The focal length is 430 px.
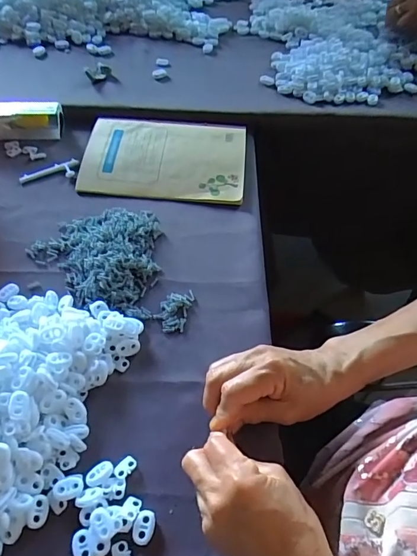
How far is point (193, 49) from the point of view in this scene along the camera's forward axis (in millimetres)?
725

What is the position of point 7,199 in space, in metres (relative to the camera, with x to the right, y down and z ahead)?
(-0.247, -0.097, 0.523)

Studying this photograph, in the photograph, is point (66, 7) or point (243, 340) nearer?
point (243, 340)

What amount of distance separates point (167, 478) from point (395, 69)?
689mm

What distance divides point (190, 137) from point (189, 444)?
1.343 feet

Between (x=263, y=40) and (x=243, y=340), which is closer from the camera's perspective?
(x=243, y=340)

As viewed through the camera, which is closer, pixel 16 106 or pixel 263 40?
pixel 16 106

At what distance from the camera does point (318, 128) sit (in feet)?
2.078

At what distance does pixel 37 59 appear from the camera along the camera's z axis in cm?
69.1

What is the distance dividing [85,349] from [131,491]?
12.5 centimetres

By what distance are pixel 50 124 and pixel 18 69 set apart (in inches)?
5.66

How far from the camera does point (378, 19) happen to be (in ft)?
2.663

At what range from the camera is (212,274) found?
1.534 ft

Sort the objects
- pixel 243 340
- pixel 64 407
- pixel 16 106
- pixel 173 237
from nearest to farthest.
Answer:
pixel 64 407 < pixel 243 340 < pixel 173 237 < pixel 16 106

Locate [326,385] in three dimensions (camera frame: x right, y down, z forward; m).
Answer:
(0.095, 0.087, 0.344)

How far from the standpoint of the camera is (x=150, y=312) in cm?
43.2

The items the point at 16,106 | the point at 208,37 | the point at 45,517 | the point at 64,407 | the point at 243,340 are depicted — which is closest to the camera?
the point at 45,517

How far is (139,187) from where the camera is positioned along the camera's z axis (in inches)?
21.22

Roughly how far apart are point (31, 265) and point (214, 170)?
250 mm

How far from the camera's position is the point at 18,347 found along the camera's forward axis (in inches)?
14.59

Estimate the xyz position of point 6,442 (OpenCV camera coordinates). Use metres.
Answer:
(-0.156, 0.127, 0.329)

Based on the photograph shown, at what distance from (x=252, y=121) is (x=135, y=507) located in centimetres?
50.7

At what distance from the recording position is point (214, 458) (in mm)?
302
